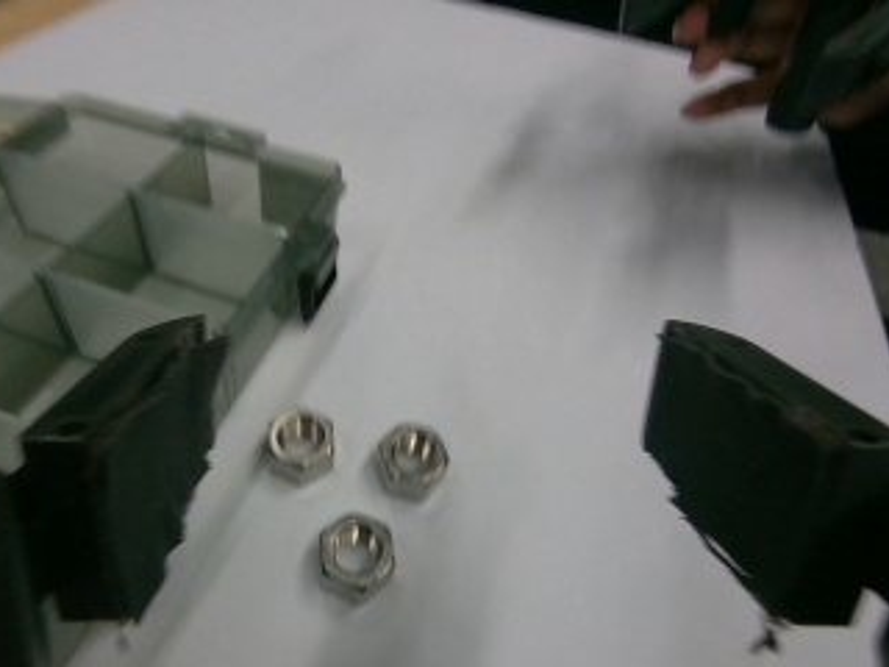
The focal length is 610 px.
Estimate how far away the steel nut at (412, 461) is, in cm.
19.2
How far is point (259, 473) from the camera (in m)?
0.195
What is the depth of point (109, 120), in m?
0.263
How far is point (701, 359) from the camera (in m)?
0.084
